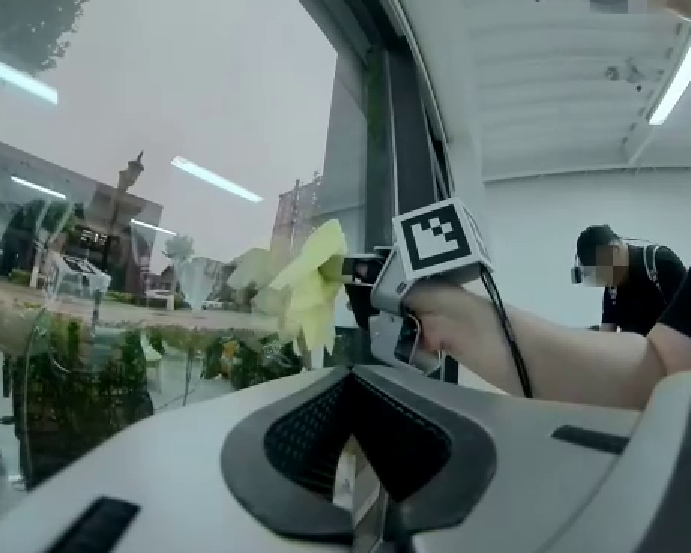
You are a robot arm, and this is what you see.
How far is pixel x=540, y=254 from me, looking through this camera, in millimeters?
1915
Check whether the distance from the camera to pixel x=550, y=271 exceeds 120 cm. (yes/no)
Yes.
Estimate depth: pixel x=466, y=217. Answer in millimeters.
187
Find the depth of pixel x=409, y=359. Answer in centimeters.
21.3
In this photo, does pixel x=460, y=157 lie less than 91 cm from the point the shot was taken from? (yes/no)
No.
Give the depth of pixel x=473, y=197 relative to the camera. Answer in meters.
1.419
